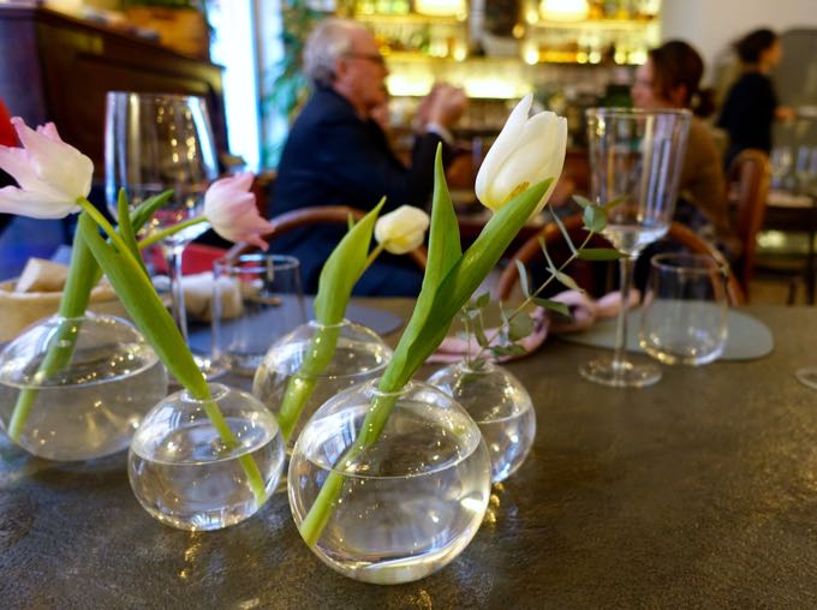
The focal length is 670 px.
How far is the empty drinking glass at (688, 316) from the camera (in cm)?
70.0
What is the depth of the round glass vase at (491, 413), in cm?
45.2
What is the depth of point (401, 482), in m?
0.333
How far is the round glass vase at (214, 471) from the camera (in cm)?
38.0
